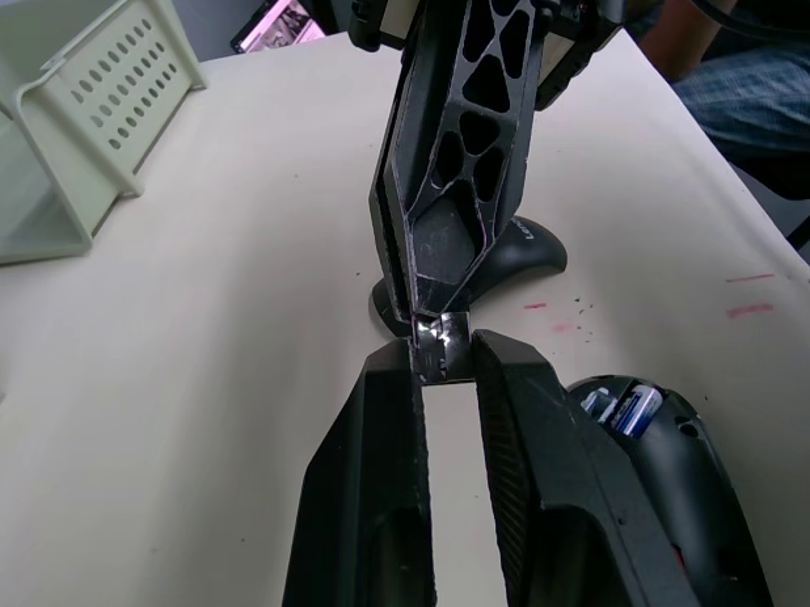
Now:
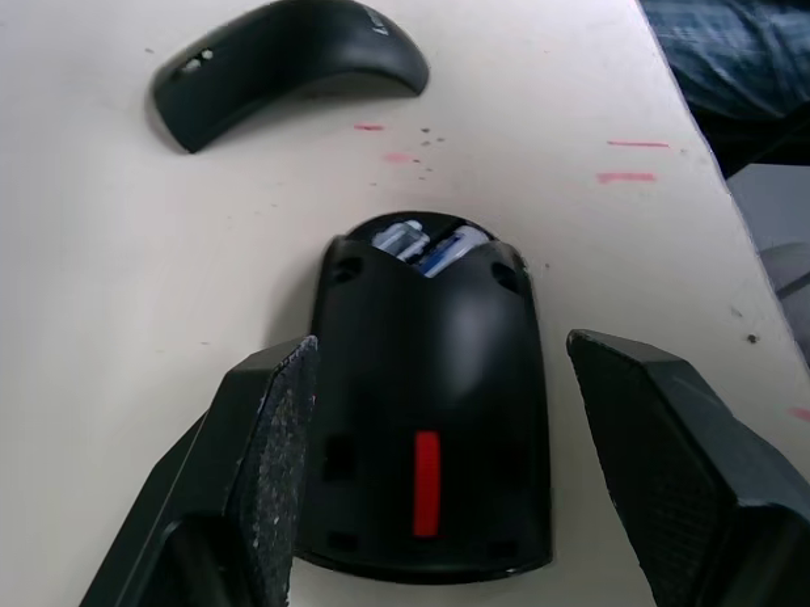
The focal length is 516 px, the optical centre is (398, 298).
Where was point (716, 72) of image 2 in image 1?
[793, 118]
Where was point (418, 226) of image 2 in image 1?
[606, 391]
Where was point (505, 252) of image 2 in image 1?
[675, 401]
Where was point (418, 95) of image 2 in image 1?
[563, 270]
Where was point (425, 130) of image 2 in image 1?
[577, 300]
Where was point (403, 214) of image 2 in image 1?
[592, 382]
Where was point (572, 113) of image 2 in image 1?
[687, 262]
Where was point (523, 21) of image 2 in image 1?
[624, 187]
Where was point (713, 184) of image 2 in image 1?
out of view
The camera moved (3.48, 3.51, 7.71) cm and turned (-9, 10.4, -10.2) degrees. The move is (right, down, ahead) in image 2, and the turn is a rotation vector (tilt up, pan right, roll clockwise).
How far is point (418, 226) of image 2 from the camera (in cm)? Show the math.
Match in image 1: (606, 391)
Lens distortion: small
Without the rotation = (606, 391) rotated by (9, -10.4, 10.2) degrees = (490, 331)
Shift in y = 331 - 226 = 105 px
Pixels from centre = 331 - 298 = 33 px
Depth = (focal length * move down - pixels from centre * move ahead) / shift = (516 * 3.51 - 33 * 7.71) / 105 = (1811.16 - 254.43) / 105 = 1556.73 / 105 = 14.8 cm
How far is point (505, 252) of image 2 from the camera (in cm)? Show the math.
Match in image 1: (675, 401)
Lens distortion: small
Without the rotation = (675, 401) rotated by (9, -10.4, 10.2) degrees = (546, 349)
Shift in y = 349 - 252 = 97 px
Pixels from centre = 349 - 298 = 51 px
Depth = (focal length * move down - pixels from centre * move ahead) / shift = (516 * 3.51 - 51 * 7.71) / 97 = (1811.16 - 393.21) / 97 = 1417.95 / 97 = 14.6 cm
